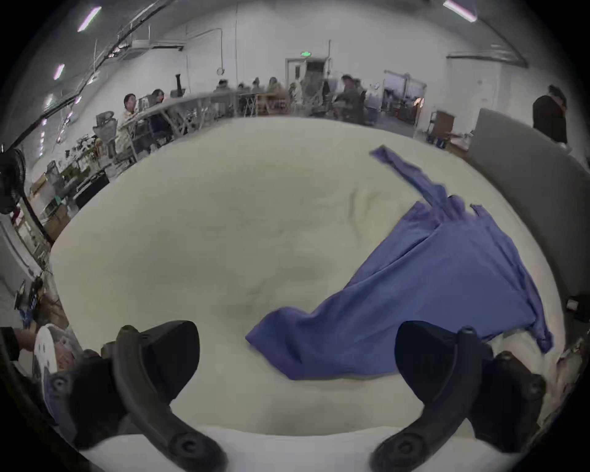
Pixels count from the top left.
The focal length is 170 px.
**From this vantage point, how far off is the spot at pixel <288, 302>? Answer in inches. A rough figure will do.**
Roughly 7 in

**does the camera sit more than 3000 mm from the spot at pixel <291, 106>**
Yes

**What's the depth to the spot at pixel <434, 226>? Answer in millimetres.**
Roughly 281 mm

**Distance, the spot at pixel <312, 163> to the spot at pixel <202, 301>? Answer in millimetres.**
Roughly 416 mm

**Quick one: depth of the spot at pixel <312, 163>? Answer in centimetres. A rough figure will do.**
Roughly 45 cm

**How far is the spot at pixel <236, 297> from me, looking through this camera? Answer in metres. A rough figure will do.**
Roughly 0.19 m

